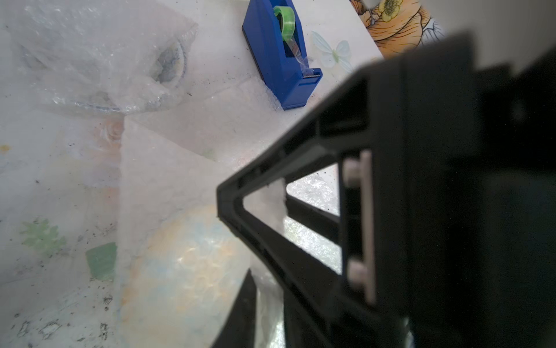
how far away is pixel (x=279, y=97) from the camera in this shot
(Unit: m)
The depth is 0.288 meters.

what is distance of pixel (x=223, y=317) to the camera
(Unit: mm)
178 millimeters.

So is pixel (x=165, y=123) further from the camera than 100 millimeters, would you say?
yes

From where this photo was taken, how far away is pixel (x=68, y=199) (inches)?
6.9 inches or so.

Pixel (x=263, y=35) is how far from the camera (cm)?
I'd say 27.8 centimeters.

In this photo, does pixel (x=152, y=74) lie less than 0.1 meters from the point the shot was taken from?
no

